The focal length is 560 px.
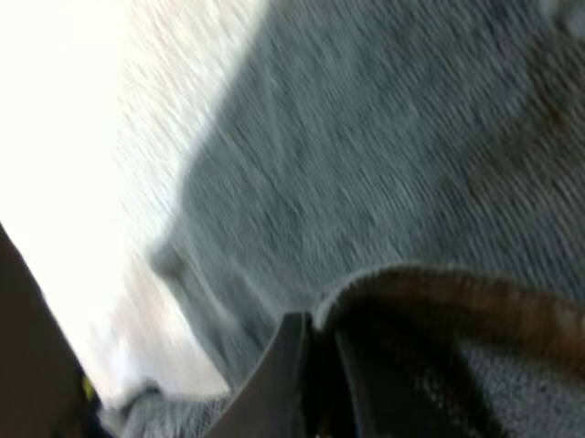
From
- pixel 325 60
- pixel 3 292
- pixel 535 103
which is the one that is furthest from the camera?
pixel 3 292

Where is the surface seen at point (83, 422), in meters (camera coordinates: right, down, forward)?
(-0.477, 0.434, 1.242)

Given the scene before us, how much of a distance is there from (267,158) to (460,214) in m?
0.093

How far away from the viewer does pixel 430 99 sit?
15.2 centimetres

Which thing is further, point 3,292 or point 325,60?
point 3,292

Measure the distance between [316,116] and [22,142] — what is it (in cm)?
38.5

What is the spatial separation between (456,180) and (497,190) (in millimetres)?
12

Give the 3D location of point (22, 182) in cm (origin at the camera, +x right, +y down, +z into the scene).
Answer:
(-26.4, -4.4, 53.7)

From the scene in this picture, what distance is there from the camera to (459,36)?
0.462 feet

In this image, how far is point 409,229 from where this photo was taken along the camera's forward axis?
0.172 metres

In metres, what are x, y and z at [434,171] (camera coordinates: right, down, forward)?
(0.038, -0.016, 0.157)

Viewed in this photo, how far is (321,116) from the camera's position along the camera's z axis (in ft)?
0.619

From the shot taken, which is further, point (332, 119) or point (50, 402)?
point (50, 402)

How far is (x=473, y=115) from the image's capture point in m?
0.144

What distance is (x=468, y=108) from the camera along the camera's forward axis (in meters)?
0.144

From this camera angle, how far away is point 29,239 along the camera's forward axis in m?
0.605

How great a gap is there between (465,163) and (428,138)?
0.043ft

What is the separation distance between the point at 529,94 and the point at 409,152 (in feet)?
0.125

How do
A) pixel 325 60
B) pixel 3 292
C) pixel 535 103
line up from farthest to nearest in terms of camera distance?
pixel 3 292 → pixel 325 60 → pixel 535 103

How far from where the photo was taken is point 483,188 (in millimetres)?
149

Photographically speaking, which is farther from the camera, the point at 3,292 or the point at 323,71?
the point at 3,292

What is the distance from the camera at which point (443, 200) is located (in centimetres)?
15.8

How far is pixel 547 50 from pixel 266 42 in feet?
0.328
